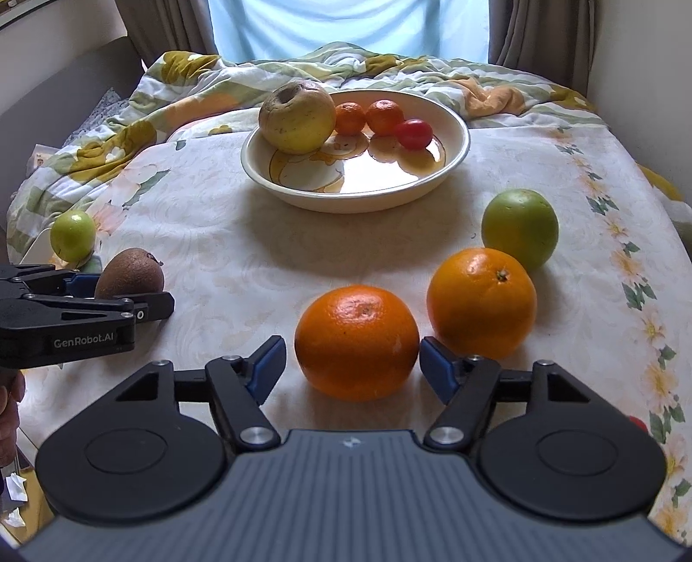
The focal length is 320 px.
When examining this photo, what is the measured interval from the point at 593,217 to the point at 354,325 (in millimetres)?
236

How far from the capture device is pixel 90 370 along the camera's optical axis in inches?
6.72

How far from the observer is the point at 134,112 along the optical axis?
0.85 meters

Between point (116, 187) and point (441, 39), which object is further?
point (441, 39)

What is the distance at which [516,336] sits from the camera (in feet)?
0.45

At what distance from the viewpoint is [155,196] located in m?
0.29

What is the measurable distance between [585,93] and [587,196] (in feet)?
3.95

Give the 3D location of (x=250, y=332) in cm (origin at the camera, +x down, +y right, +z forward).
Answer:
(4.0, -5.9, 18.4)

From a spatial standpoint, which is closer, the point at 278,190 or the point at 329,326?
the point at 329,326

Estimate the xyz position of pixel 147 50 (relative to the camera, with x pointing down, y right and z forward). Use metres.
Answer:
(-1.081, -1.014, 1.105)

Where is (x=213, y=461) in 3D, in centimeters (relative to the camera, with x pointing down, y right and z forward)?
(3.5, -2.4, 4.6)

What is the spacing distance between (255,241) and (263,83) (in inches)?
31.49

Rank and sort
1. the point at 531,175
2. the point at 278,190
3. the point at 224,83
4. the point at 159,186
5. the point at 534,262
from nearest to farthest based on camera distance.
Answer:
1. the point at 534,262
2. the point at 278,190
3. the point at 531,175
4. the point at 159,186
5. the point at 224,83

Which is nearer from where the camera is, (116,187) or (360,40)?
(116,187)

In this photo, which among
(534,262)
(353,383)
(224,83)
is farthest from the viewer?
(224,83)

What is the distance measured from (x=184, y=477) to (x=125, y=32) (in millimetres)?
1943

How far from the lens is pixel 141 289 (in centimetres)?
18.0

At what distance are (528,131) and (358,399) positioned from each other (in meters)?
0.36

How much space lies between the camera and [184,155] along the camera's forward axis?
0.35 m

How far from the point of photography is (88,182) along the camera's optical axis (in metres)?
0.69

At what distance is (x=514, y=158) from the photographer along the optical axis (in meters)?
0.27

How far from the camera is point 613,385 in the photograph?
13.2 cm

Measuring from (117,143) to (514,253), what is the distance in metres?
1.10
